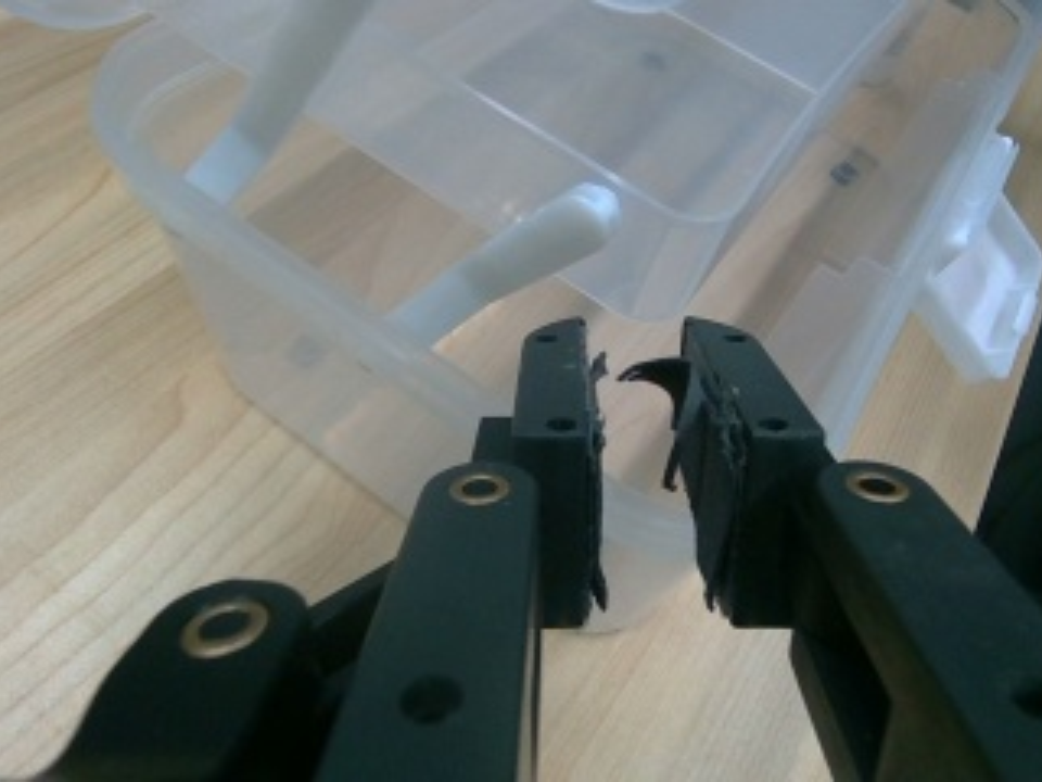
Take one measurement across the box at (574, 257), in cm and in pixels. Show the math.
Real size ~ 27.5 cm
Endpoints: (177, 257), (1037, 257)
Size in pixels = 1037 - 177 = 860 px
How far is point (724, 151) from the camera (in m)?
0.35
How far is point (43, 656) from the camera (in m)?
0.19
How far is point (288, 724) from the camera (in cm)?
5.6
